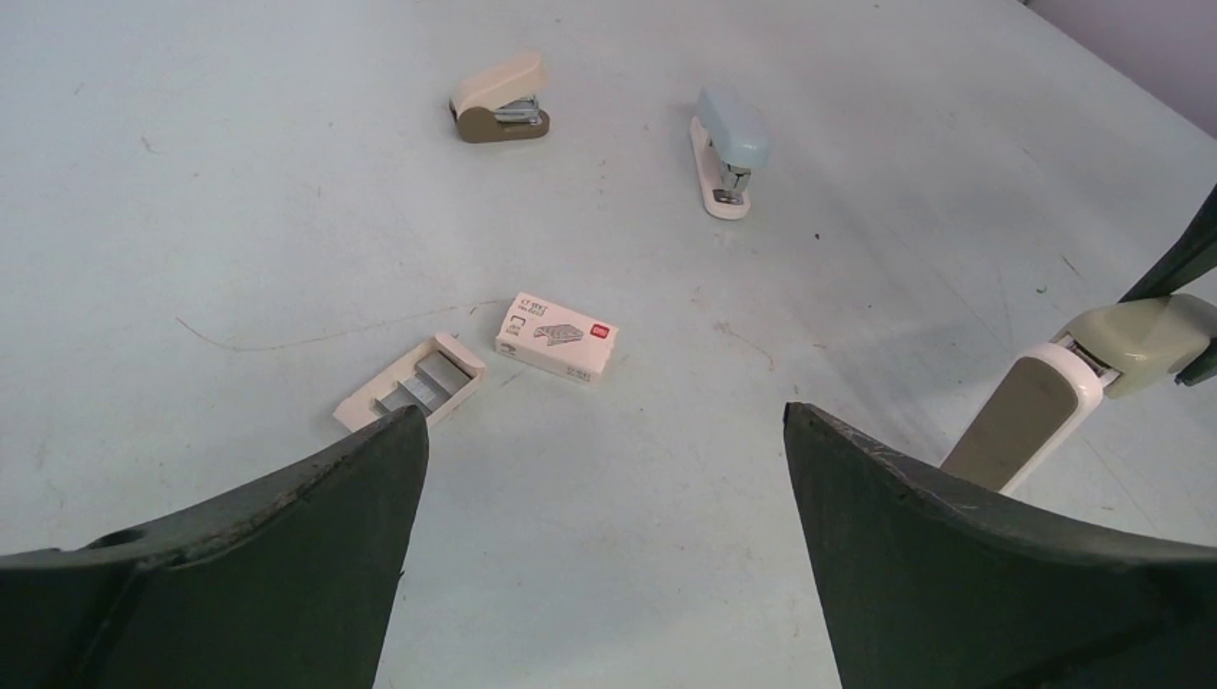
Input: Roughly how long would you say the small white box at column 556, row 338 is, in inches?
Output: It measures roughly 2.1 in.
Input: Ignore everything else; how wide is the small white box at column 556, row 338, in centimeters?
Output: 3.3 cm
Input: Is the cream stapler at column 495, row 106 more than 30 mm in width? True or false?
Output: true
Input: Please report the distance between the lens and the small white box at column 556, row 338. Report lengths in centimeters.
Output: It's roughly 30.1 cm from the lens.
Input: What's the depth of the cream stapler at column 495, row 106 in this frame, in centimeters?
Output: Looks like 39.7 cm.
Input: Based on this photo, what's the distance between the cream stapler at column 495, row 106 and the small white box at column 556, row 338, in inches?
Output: About 7.3 in.
